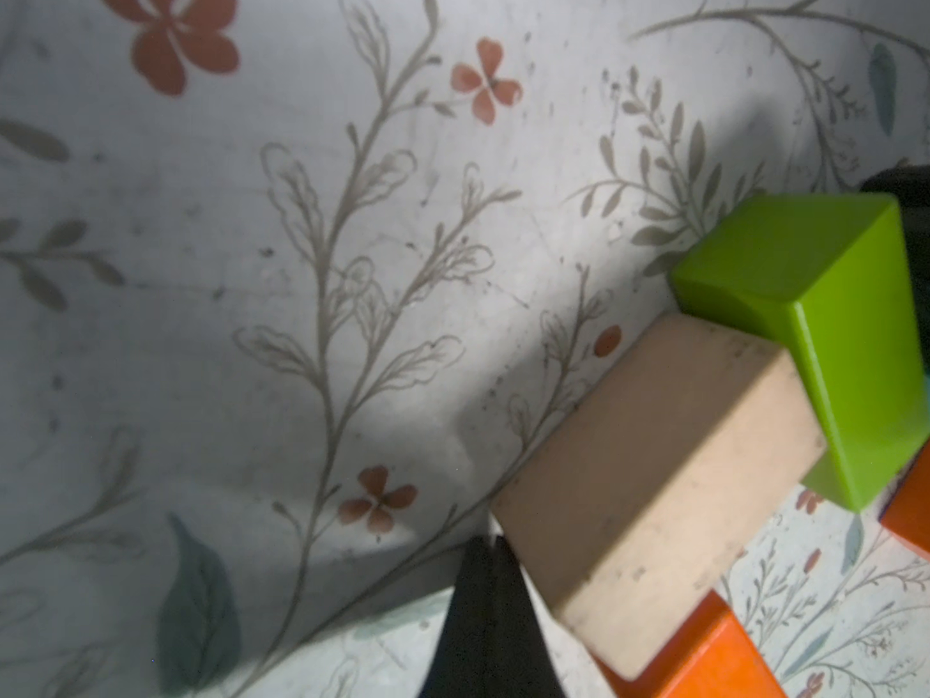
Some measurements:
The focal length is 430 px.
Query: How long is the tan block seen at x=630, y=512, measured along its longest visible side? Tell me briefly.
Result: 5.8 centimetres end to end.
Query: Can you tell how far the green block seen at x=796, y=273 is from the camera? Tell me briefly.
Result: Somewhere near 7.6 centimetres.
Query: How far is the tan block seen at x=630, y=512 from where the picture was taken? Tell me briefly.
Result: It's about 7.2 centimetres away.
